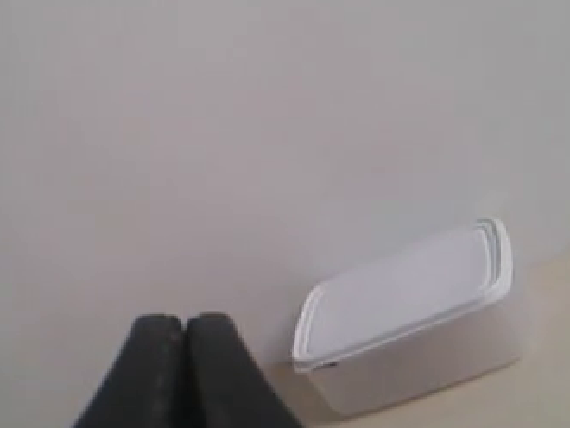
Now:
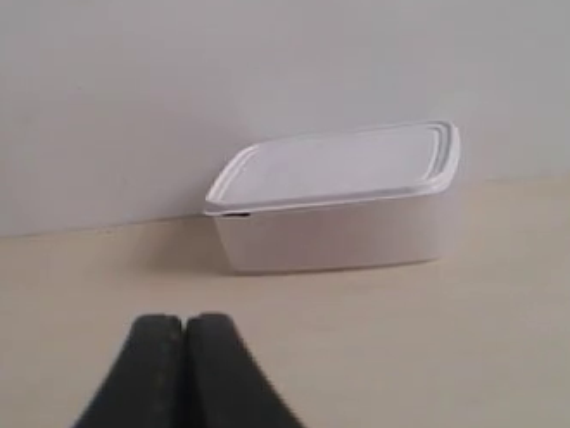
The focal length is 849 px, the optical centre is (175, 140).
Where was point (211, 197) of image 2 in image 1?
[297, 351]
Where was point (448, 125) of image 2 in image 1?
[491, 221]
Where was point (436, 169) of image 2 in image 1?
[494, 273]
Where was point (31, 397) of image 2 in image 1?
out of view
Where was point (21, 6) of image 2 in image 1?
[74, 219]
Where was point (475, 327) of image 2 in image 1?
out of view
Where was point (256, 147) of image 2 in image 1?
[322, 286]
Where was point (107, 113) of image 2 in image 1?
[177, 290]
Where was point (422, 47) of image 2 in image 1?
[443, 158]
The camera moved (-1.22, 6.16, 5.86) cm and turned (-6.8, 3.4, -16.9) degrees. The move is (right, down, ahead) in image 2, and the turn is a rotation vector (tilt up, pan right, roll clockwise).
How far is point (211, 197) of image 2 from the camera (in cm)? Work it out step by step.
Match in image 1: (297, 351)
Lens distortion: small
Corrected for the turn = (297, 351) rotated by (6.8, -3.4, 16.9) degrees = (194, 265)
Disparity in y = 265 − 197 = 68 px
Pixels from centre = 265 − 140 = 125 px
Depth = (focal length × move down − pixels from centre × move ahead) / disparity = (849 × 6.16 − 125 × 5.86) / 68 = (5229.84 − 732.5) / 68 = 4497.34 / 68 = 66.1 cm
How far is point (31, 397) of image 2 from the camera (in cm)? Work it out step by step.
Match in image 1: out of view, so can't triangulate
Estimated depth ≈ 56.8 cm
